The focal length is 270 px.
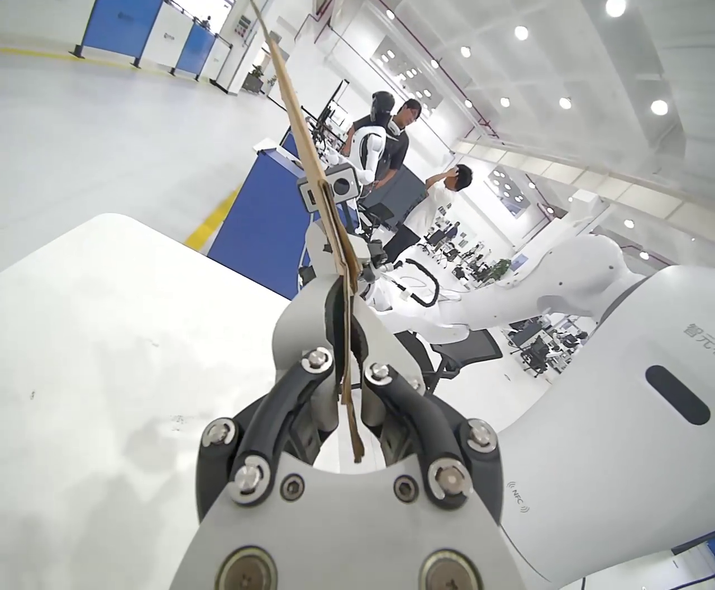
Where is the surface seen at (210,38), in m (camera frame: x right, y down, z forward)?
(-2.609, -4.985, 4.665)

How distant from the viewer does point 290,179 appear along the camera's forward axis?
1379 millimetres

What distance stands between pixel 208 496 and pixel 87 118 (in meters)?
3.206

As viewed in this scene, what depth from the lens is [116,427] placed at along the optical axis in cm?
31.6

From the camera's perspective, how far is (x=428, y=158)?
23.058 ft

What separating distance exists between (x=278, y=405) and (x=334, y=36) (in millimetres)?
8512

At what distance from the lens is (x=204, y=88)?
17.070 ft

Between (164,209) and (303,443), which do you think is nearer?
(303,443)

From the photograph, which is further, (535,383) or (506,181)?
(506,181)

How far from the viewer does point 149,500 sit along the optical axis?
11.31 inches

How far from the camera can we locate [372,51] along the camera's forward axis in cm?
613.0

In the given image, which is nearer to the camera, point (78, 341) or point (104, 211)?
point (78, 341)

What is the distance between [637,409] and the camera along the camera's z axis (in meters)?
0.272

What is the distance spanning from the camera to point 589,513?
0.280 metres

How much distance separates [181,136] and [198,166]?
2.078 ft

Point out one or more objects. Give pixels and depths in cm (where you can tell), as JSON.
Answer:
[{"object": "worktop", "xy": [110, 308], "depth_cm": 41.5}, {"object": "carton", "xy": [303, 128]}]

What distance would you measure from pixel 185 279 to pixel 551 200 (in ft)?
28.537

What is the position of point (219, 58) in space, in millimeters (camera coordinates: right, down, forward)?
(-2658, -5038, 5189)
